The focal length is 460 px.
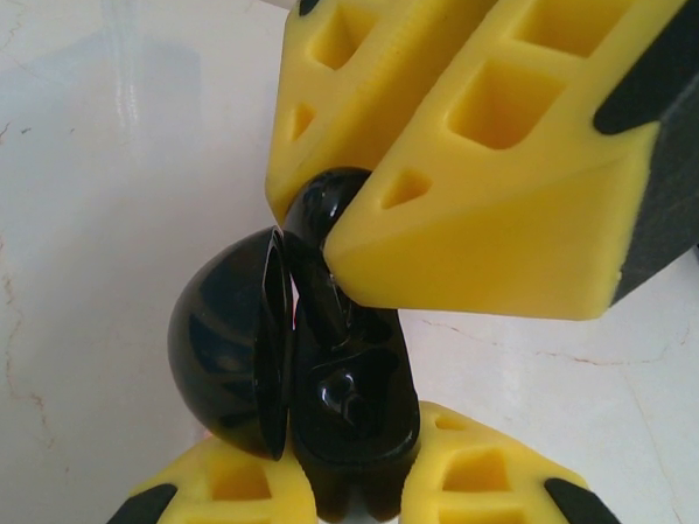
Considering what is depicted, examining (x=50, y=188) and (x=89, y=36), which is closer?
(x=50, y=188)

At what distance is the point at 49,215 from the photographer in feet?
0.78

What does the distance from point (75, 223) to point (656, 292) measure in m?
0.37

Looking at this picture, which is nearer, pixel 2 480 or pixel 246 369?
pixel 246 369

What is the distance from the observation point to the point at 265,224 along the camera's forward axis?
0.897 ft

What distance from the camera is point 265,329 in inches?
2.76

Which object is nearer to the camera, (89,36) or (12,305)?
(12,305)

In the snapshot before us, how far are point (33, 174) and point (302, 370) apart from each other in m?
0.26

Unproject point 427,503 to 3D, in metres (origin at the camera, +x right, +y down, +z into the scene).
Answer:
(0.011, 0.034, 0.063)

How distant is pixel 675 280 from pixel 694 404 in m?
0.12

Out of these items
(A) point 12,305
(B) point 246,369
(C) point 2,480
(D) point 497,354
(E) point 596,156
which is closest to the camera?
(E) point 596,156

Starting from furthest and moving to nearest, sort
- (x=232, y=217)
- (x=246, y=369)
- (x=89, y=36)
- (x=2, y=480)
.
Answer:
(x=89, y=36) > (x=232, y=217) > (x=2, y=480) > (x=246, y=369)

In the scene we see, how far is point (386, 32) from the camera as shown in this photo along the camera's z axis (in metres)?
0.07

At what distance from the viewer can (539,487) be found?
2.60 inches

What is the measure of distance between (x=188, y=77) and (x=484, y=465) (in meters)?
0.40

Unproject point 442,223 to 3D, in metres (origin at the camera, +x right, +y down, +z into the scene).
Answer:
(0.011, -0.004, 0.052)

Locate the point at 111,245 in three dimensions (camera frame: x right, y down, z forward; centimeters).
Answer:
(-12.1, -0.8, 23.3)

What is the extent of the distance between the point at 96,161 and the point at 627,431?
1.083 feet

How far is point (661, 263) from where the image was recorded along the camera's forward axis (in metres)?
0.07

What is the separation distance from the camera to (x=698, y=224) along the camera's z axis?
0.216 feet

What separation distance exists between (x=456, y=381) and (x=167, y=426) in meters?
0.13

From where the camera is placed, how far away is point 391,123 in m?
0.07

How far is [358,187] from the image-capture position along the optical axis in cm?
6.5
